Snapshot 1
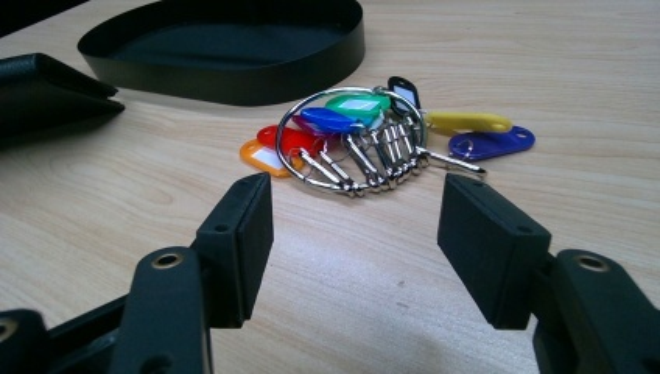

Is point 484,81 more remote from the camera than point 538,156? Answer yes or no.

yes

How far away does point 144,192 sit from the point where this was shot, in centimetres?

about 20.2 cm

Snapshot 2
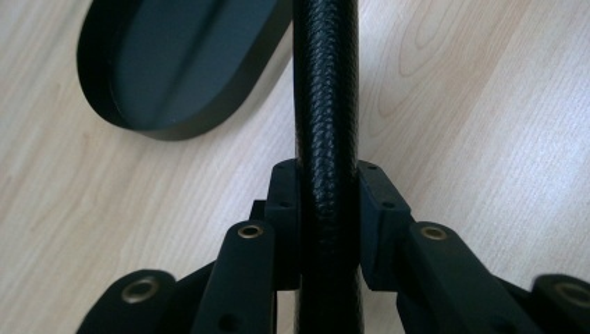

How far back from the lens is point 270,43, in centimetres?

about 21.6 cm

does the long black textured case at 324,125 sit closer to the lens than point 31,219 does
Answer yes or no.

yes

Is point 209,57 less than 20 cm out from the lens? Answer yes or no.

no

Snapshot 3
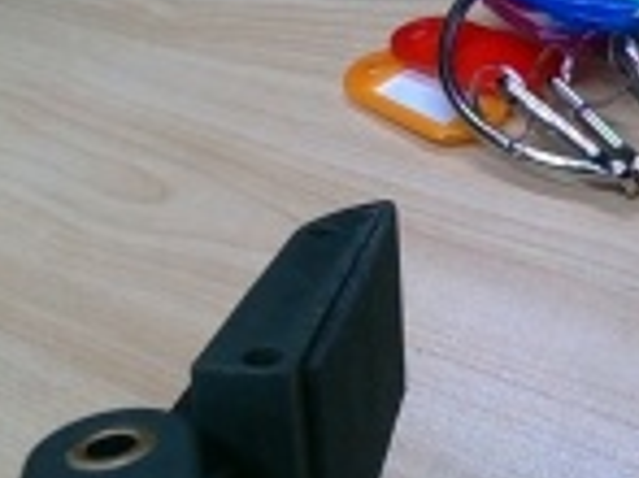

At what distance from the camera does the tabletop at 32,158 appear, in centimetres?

about 24.9 cm

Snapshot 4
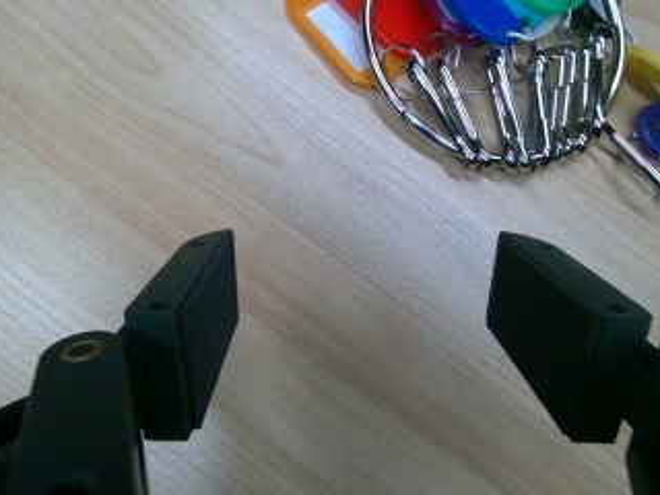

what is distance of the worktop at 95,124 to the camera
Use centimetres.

about 13.5 cm

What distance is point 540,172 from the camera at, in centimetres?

about 14.8 cm

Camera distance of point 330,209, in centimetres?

about 13.8 cm

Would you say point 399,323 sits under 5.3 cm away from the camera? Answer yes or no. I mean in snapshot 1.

no

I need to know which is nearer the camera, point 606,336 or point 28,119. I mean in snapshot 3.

point 606,336

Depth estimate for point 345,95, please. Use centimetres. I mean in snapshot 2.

about 9.0 cm

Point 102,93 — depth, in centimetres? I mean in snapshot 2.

about 24.9 cm

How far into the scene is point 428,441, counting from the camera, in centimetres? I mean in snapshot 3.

about 15.5 cm

